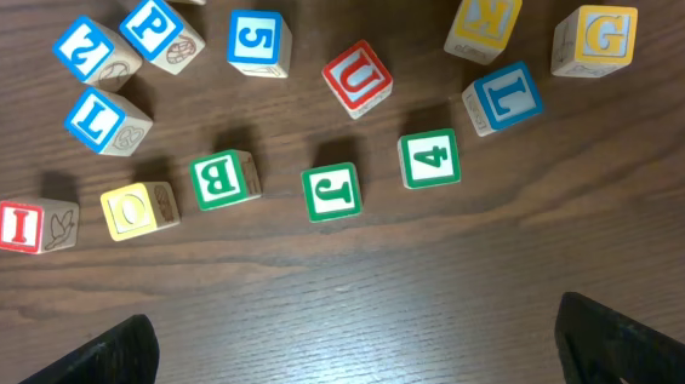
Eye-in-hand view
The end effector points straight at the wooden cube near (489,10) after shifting 7.8 cm right and 7.5 cm up.
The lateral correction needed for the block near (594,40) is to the right.
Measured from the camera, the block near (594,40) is 20.9 cm away.
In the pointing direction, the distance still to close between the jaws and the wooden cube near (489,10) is 16.5 cm.
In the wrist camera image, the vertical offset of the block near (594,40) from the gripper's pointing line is 6.1 cm up.
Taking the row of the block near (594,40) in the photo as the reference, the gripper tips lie below it.
